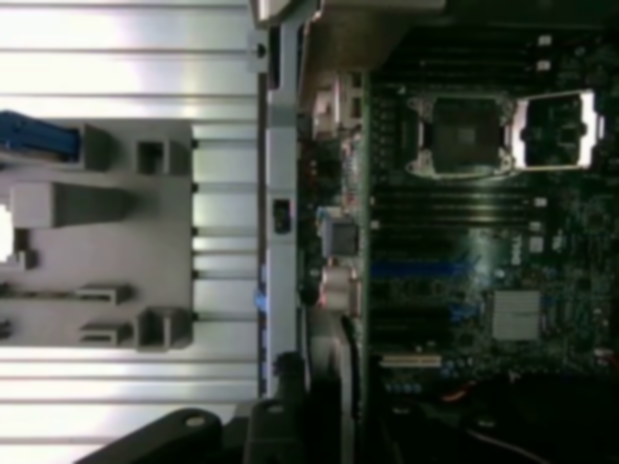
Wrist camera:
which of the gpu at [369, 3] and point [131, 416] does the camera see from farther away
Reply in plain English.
From the camera's viewpoint, the farther of the gpu at [369, 3] and point [131, 416] is point [131, 416].
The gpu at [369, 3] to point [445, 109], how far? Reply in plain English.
Taking depth into account, the gpu at [369, 3] and point [445, 109] are 34.3cm apart.
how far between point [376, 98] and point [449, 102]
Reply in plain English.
Point [376, 98] and point [449, 102] are 6.3cm apart.
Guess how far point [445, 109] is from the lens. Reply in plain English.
The camera sees point [445, 109] at a depth of 41.6cm.
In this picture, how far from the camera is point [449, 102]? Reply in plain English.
The camera sees point [449, 102] at a depth of 41.6cm.
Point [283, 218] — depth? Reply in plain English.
The camera sees point [283, 218] at a depth of 27.1cm.
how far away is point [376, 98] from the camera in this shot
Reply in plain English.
From the lens, point [376, 98] is about 41.5cm away.
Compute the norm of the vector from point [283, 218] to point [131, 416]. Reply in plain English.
The distance of point [283, 218] from point [131, 416] is about 29.6cm.
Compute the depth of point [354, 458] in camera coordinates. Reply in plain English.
The distance from the camera to point [354, 458] comes out to 11.9cm.
